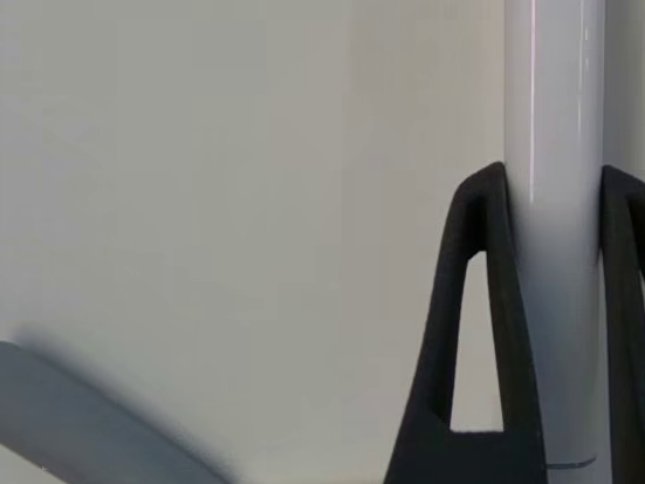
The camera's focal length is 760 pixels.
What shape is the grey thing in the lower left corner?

Long with a rounded end

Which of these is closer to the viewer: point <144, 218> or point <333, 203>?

point <333, 203>

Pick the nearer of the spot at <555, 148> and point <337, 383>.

the spot at <555, 148>

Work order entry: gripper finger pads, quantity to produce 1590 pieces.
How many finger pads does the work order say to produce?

The work order says to produce 1590 pieces.

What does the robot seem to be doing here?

The gripper seems to be grasping a glossy, pale tube-like object between its fingers.

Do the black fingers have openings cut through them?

Yes, the black fingers have openings cut through them.

